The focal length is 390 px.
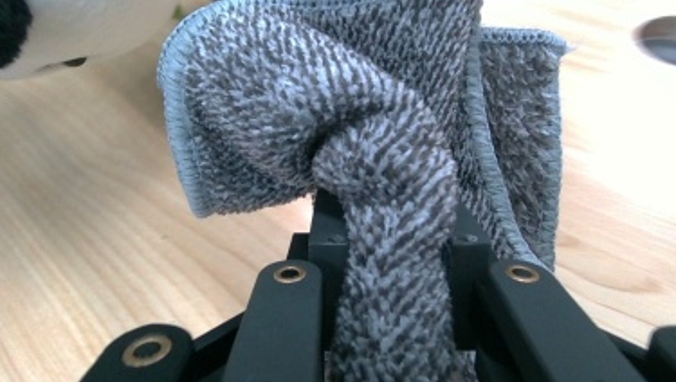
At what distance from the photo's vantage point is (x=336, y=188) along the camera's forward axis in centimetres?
8.2

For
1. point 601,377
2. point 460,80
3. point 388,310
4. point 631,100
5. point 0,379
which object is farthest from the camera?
point 631,100

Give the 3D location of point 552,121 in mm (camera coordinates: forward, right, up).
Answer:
(106, 60, 19)

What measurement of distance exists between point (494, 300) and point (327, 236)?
3.3 centimetres

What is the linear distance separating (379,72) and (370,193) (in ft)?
0.08

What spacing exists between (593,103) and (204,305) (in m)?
0.23

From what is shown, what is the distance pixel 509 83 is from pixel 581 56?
0.17 m

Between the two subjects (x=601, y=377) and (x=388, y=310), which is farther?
(x=388, y=310)

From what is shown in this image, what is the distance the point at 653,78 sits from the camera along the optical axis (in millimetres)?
215

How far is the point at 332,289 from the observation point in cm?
7.8

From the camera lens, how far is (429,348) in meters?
0.07

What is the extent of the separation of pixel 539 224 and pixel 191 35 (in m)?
0.11

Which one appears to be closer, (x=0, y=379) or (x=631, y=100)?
(x=0, y=379)

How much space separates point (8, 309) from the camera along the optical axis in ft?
0.66

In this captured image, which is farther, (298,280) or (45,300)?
(45,300)

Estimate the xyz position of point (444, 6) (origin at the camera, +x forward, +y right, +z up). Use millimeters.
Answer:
(83, 23, 40)

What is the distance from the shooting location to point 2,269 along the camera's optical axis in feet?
0.70

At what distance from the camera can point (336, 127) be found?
8.1cm

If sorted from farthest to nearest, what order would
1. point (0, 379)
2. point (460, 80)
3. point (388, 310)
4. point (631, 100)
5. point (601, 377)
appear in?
point (631, 100) → point (0, 379) → point (460, 80) → point (388, 310) → point (601, 377)

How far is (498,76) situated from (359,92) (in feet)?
0.16

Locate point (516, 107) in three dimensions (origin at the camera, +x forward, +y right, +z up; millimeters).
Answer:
(105, 49, 23)

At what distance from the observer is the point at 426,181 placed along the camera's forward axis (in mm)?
77

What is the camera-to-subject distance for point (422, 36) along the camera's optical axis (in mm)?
86
